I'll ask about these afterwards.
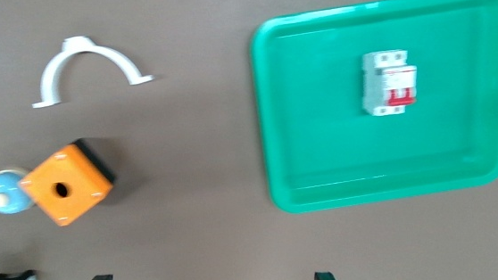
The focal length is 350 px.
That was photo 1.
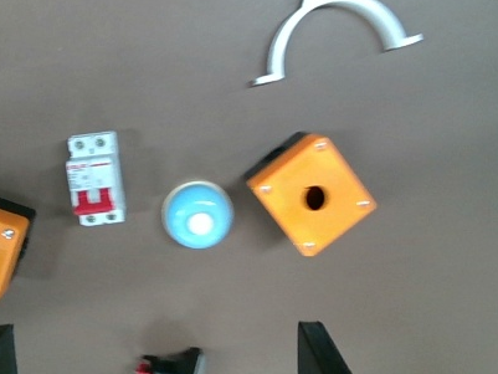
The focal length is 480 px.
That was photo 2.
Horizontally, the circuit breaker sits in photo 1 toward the right.
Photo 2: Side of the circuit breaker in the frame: left.
